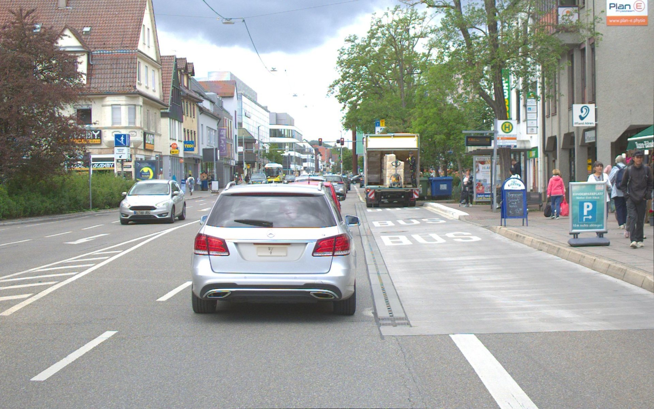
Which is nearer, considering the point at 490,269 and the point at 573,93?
the point at 490,269

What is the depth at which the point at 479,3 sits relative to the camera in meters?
42.1

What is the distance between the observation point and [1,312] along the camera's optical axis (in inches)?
515

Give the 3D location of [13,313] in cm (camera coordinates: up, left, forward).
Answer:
(-125, 346, 1296)

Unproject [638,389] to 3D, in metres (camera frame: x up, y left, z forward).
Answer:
(-1.36, -2.28, 8.49)

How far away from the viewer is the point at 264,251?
11869mm

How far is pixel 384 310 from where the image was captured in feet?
45.6

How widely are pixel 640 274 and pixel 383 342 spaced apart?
6.20m

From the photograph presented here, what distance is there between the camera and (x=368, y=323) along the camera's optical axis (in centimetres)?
1256

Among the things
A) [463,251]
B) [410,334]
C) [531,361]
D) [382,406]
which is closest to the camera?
[382,406]

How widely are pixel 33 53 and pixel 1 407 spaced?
134 ft

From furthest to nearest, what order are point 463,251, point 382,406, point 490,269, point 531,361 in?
1. point 463,251
2. point 490,269
3. point 531,361
4. point 382,406

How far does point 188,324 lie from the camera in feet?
40.4

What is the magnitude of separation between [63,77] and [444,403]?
42736 millimetres

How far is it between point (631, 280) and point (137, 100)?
65.3 meters

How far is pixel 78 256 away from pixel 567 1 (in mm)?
24865

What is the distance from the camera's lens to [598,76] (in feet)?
146

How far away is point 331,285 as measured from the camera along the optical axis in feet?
38.6

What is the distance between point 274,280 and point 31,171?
39.4 meters

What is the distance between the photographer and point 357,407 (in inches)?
312

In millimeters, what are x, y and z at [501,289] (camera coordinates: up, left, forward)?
(-1201, -2405, 15880)

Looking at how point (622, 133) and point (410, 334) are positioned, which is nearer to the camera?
point (410, 334)

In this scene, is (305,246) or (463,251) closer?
(305,246)
